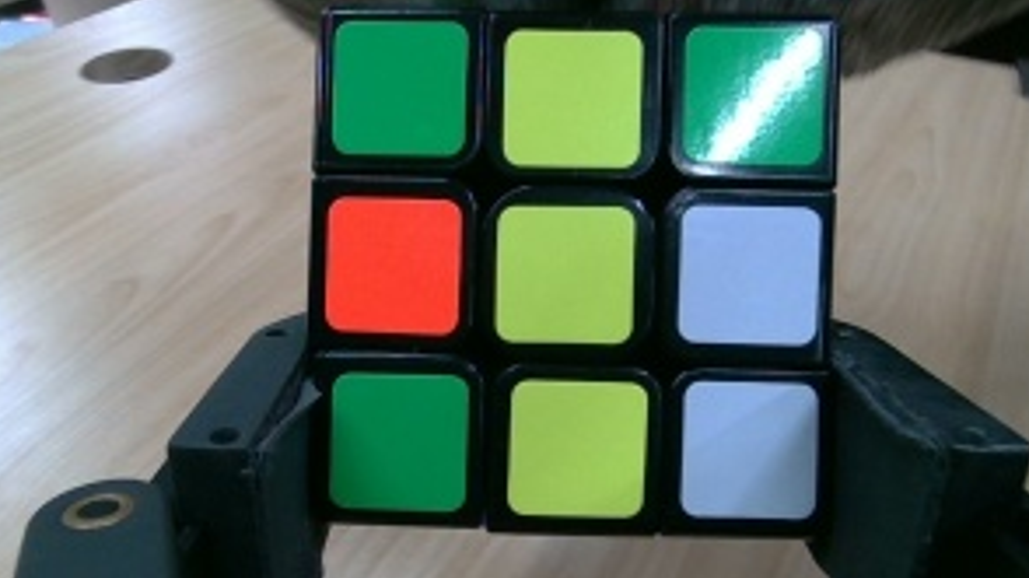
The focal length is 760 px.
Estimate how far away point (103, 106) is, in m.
0.38
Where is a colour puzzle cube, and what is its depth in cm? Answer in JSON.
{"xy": [575, 194], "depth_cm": 8.6}
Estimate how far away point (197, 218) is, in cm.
30.4
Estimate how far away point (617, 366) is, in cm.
8.6
